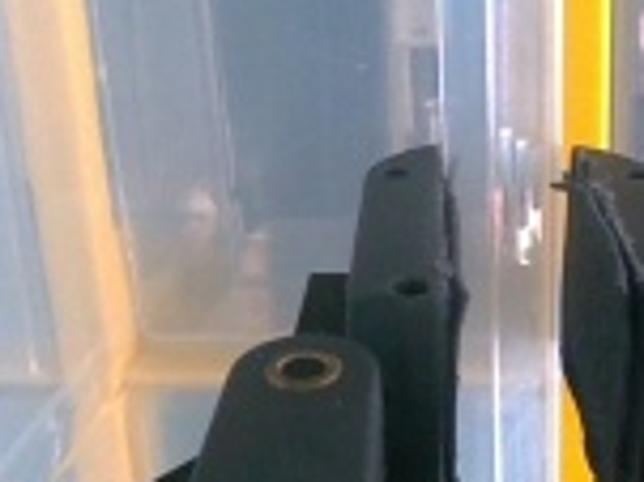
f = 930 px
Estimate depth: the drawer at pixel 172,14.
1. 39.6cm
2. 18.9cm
2
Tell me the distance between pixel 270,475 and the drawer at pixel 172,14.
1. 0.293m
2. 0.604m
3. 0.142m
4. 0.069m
3
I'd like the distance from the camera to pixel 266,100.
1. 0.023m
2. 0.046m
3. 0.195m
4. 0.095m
3
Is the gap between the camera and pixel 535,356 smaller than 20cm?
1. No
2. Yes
2
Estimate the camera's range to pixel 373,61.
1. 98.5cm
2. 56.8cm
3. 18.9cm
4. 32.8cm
3
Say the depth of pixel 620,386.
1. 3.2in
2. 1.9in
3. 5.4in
1
